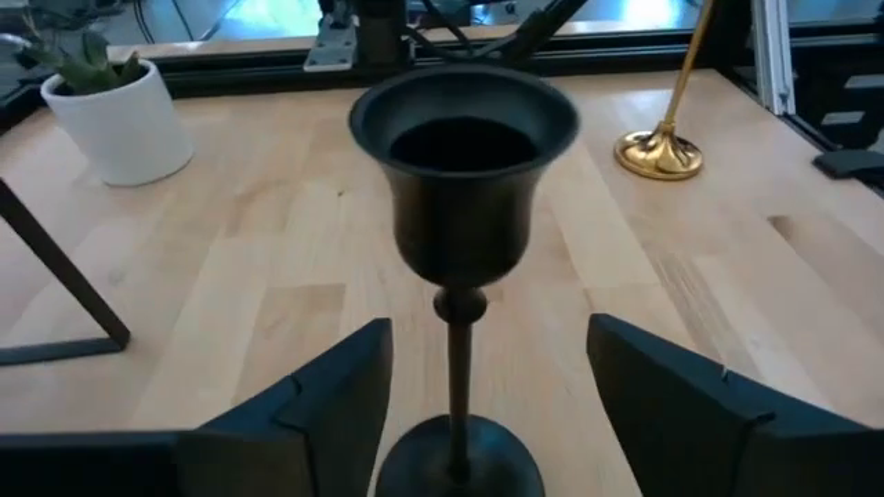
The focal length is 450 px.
### In this photo, with respect to the black candle stick holder at (464, 126), does the gold holder at (652, 152) appear left or right?
A) right
B) left
A

### If the gripper picked up the gold holder at (652, 152), would it bring it closer to the camera or farther from the camera to place it at the black candle stick holder at (464, 126)?
A) farther
B) closer
B

